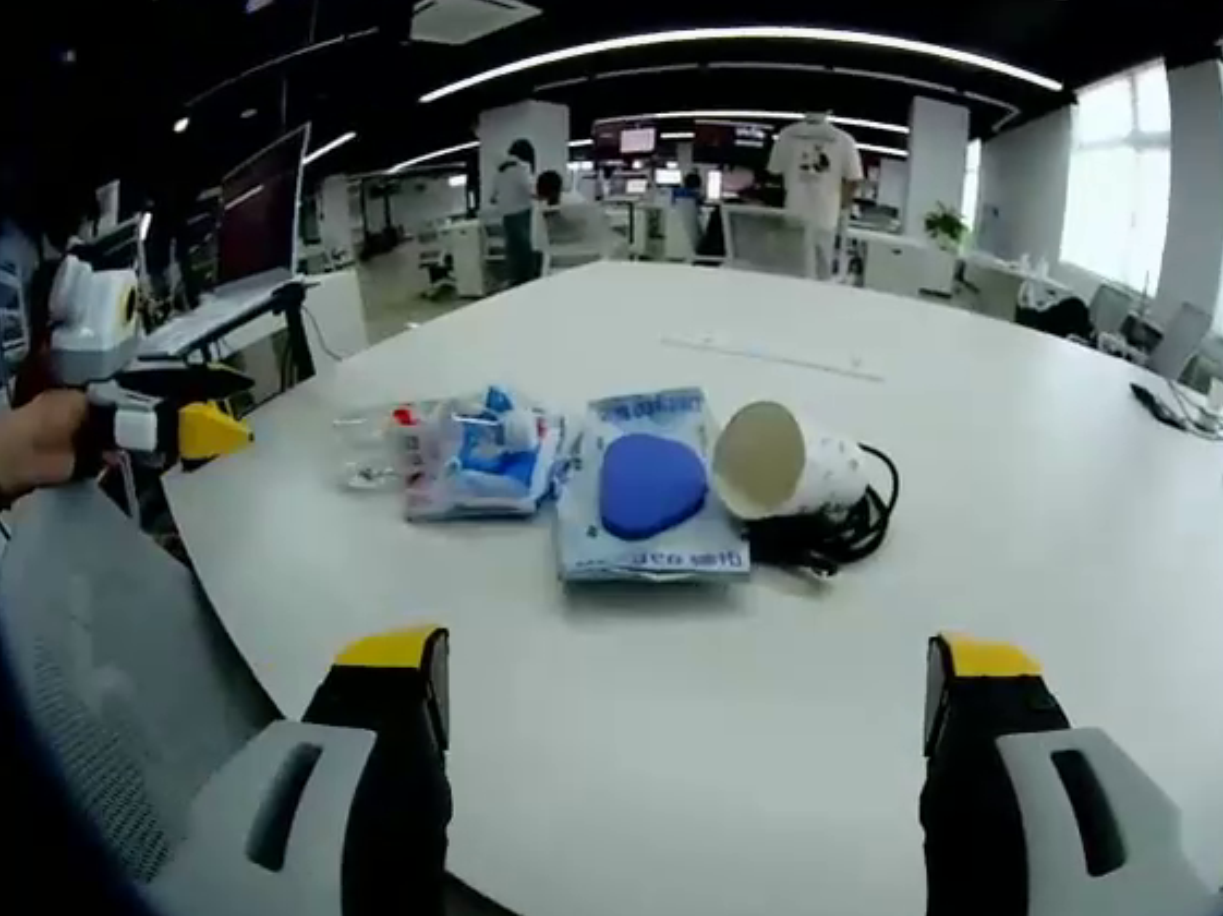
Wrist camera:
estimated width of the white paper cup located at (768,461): 6.0 cm.
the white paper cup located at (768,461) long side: 9.3 cm.
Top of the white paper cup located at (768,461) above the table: 8.1 cm.
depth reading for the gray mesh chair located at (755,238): 195.3 cm.
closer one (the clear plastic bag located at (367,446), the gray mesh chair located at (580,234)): The clear plastic bag.
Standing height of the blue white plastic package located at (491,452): 5.3 cm.
